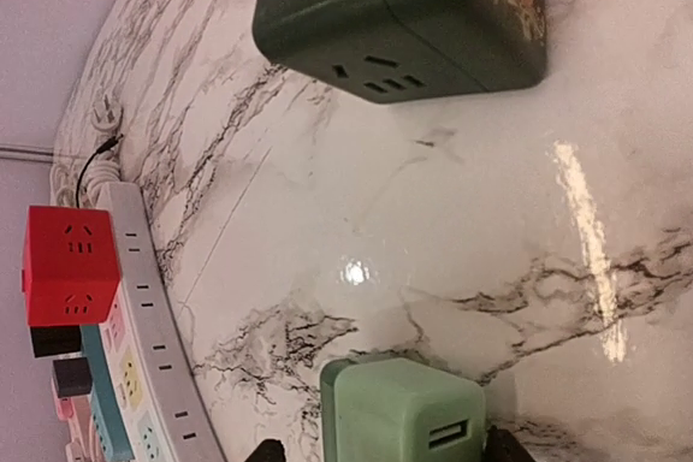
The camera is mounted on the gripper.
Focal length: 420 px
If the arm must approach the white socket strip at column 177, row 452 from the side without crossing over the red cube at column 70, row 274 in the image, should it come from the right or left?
Right.

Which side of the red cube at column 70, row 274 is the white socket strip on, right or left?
Right.

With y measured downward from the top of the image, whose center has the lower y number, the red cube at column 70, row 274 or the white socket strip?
The red cube.

